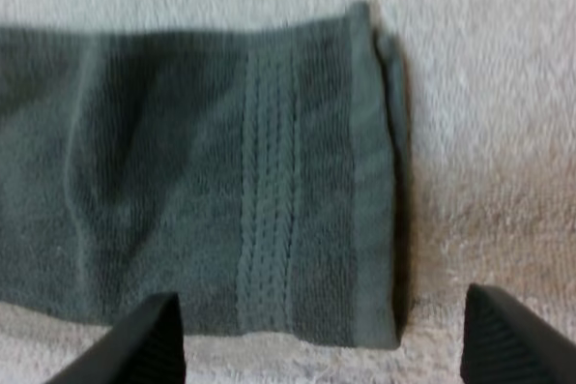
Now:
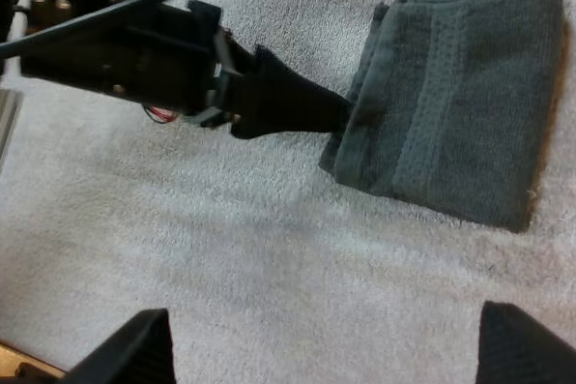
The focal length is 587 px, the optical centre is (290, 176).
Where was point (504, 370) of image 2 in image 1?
on the gripper
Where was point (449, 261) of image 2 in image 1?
out of view
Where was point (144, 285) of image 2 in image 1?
out of view
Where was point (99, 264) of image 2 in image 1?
out of view
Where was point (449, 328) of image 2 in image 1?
out of view
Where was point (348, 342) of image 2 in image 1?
out of view
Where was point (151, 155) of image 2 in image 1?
out of view
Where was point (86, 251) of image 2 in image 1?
out of view
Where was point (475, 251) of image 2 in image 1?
out of view
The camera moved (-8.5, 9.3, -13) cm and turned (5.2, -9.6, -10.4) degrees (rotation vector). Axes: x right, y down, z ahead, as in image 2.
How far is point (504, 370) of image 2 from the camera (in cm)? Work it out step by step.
In image 1: it moves with the camera, so can't triangulate
Depth by eye: about 10.0 cm
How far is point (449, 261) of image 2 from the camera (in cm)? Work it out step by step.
In image 1: out of view, so can't triangulate
Depth by eye: about 38.3 cm
